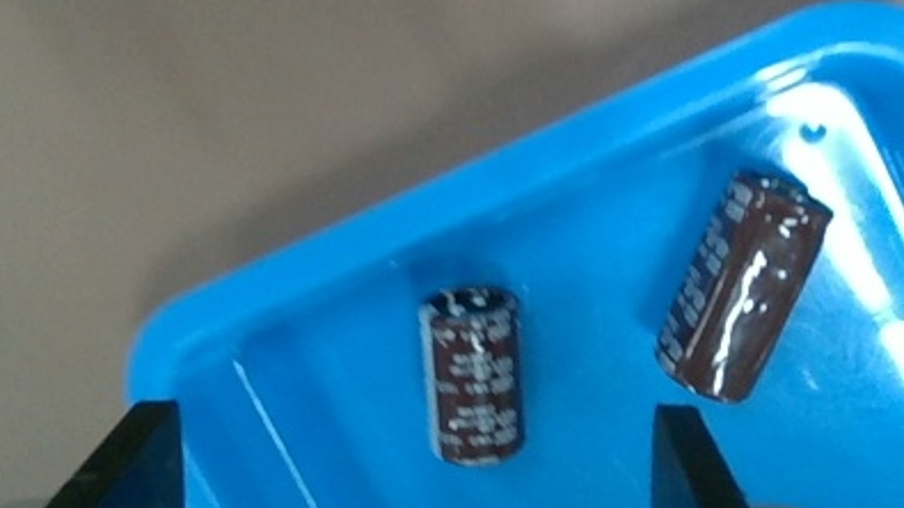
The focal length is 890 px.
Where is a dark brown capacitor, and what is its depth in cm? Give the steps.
Pixel: (767, 229)
Edges: (691, 389), (791, 183)
Size in the image = √((791 - 691)² + (389 - 183)²) = 229 px
Real size ≈ 6.4 cm
Depth = focal length × real size / size in the image = 890 × 6.4 / 229 = 24.9 cm
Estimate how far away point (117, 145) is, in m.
0.290
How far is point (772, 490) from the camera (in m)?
0.278
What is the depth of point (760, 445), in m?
0.276
